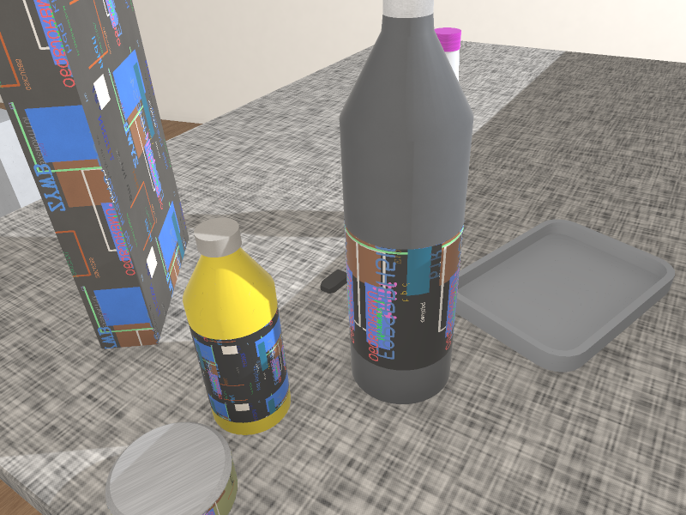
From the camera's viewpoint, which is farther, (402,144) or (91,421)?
(91,421)

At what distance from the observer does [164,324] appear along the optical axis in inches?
21.91

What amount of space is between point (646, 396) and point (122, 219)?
18.08 inches

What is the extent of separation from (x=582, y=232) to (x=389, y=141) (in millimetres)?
396

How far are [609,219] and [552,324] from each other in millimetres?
233

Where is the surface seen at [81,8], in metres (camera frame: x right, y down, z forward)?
(-0.195, -0.186, 0.410)

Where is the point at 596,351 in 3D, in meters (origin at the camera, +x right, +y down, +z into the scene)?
(0.227, 0.084, 0.493)

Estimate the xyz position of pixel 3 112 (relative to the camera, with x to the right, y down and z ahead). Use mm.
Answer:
(-1089, -466, 1763)

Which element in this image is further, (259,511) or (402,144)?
(259,511)

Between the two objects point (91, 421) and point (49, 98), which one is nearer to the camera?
point (49, 98)

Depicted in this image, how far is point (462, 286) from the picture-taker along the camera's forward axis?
58.1 cm

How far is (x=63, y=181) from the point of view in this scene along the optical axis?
1.411 ft

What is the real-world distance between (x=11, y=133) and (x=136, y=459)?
1.679 m

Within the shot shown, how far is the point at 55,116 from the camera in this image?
1.316 feet

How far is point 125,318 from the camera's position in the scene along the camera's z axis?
511 millimetres

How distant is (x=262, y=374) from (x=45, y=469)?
18.4 cm

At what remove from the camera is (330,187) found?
0.788 metres

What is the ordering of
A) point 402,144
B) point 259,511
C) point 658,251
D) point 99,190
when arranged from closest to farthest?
point 402,144
point 259,511
point 99,190
point 658,251

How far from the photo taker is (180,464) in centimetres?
37.9

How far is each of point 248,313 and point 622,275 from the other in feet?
1.368

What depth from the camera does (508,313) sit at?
1.778 feet

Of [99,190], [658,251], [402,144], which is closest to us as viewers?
[402,144]

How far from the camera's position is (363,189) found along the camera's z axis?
35.8cm
